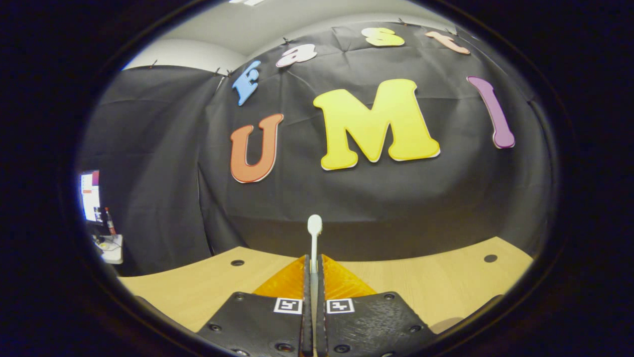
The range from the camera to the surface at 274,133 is 59.8 centimeters.
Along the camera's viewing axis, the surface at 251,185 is 63.7 centimeters out.
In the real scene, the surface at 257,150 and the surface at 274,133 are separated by 11.3 centimeters, point to point.
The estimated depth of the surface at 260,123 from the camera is 64.0 centimeters.
